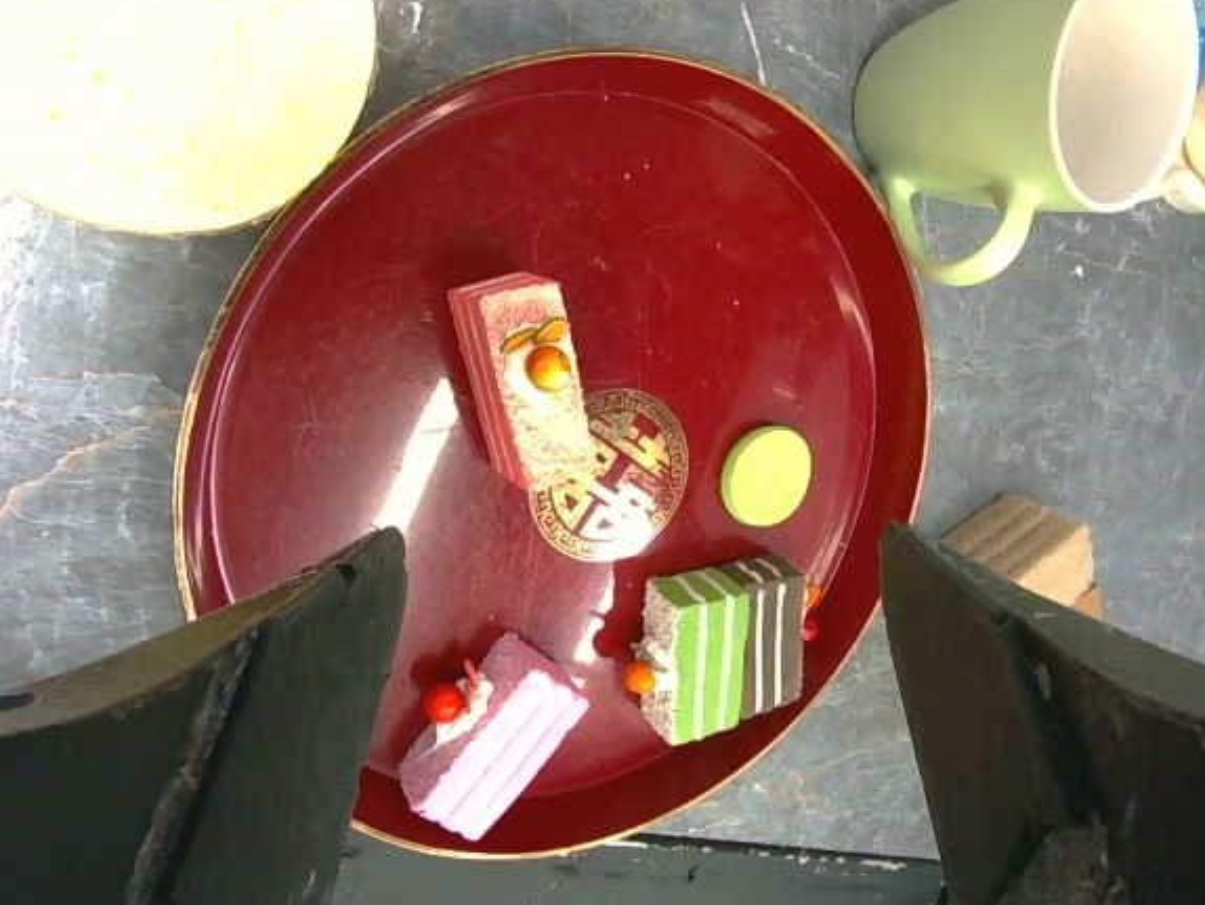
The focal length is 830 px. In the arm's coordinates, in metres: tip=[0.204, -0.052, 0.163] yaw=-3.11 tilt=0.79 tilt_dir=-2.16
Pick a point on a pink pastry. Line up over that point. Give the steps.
Pink pastry: pixel (467, 769)
Going straight down, the gripper lands at: (414, 402)
Error right in the image ≈ 0.003 m
Error up in the image ≈ -0.129 m
Image right, in the arm's axes = (cos(yaw), sin(yaw)) = (cos(-3.11), sin(-3.11)) = (-1.000, -0.032)
Image up, in the arm's axes = (-sin(yaw), cos(yaw)) = (0.032, -1.000)
Move = error right × image right + error up × image up = 0.003 × (-1.000, -0.032) + (-0.129) × (0.032, -1.000) = (-0.007, 0.129) m
New position = tip + move = (0.204, -0.052) + (-0.007, 0.129) = (0.197, 0.077) m
Distance to move = √((-0.007)² + 0.129²) = 0.129 m
Lined up to begin with (within 0.02 m)? 0.129 ≥ 0.02, so no
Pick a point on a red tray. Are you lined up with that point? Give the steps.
Red tray: pixel (719, 248)
Going straight down, the gripper lands at: (414, 402)
Error right in the image ≈ 0.123 m
Error up in the image ≈ 0.048 m
Image right, in the arm's axes = (cos(yaw), sin(yaw)) = (cos(-3.11), sin(-3.11)) = (-1.000, -0.032)
Image up, in the arm's axes = (-sin(yaw), cos(yaw)) = (0.032, -1.000)
Move = error right × image right + error up × image up = 0.123 × (-1.000, -0.032) + 0.048 × (0.032, -1.000) = (-0.121, -0.052) m
New position = tip + move = (0.204, -0.052) + (-0.121, -0.052) = (0.083, -0.104) m
Distance to move = √((-0.121)² + (-0.052)²) = 0.132 m
Lined up (within 0.02 m)? 0.132 ≥ 0.02, so no
